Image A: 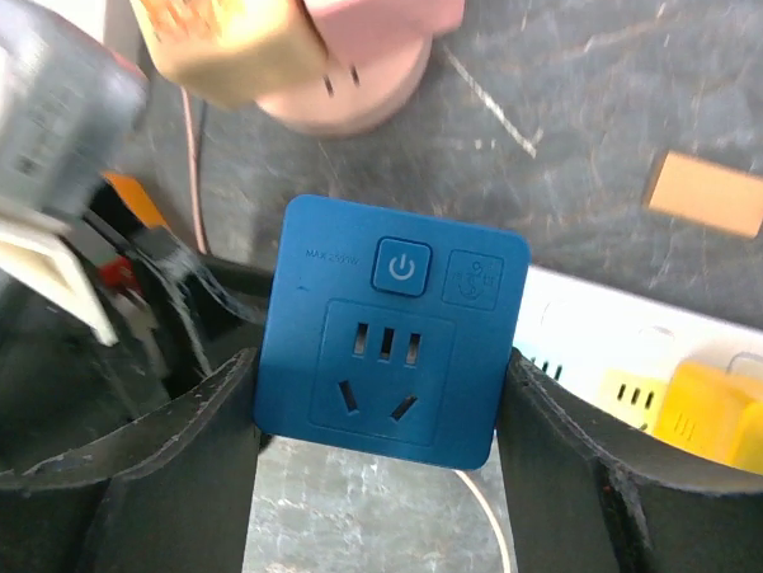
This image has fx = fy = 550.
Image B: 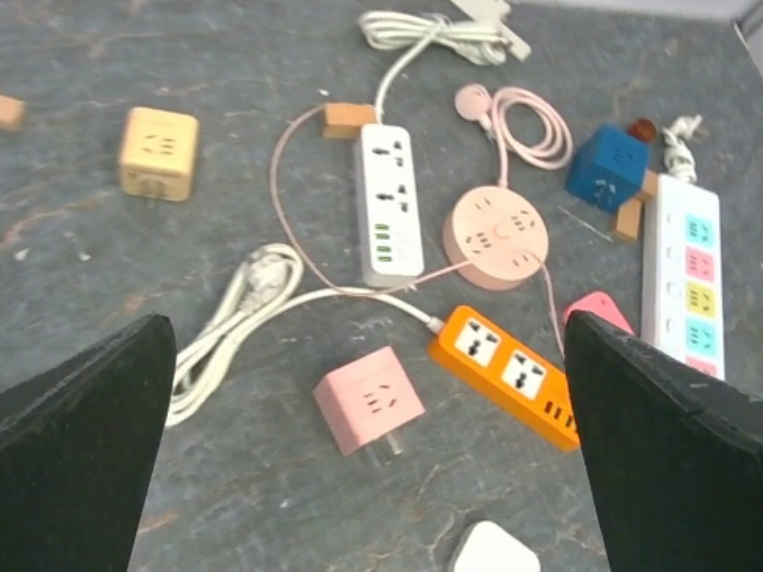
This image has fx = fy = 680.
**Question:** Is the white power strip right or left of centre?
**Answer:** right

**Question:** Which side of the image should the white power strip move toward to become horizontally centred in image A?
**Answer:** left

